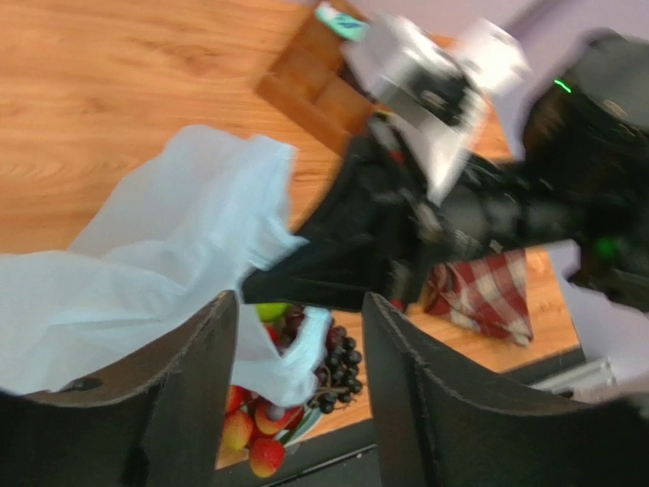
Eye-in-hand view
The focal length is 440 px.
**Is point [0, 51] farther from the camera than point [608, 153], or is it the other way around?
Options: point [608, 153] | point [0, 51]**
point [0, 51]

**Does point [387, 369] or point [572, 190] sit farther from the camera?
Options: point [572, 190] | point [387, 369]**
point [572, 190]

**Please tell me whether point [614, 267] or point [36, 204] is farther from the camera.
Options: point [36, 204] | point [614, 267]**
point [36, 204]

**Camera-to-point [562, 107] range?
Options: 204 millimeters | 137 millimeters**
204 millimeters

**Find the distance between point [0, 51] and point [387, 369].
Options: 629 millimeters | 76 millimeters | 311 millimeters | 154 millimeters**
629 millimeters

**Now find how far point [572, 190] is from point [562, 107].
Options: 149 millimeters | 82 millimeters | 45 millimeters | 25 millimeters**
45 millimeters

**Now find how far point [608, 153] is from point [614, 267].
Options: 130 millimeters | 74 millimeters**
74 millimeters

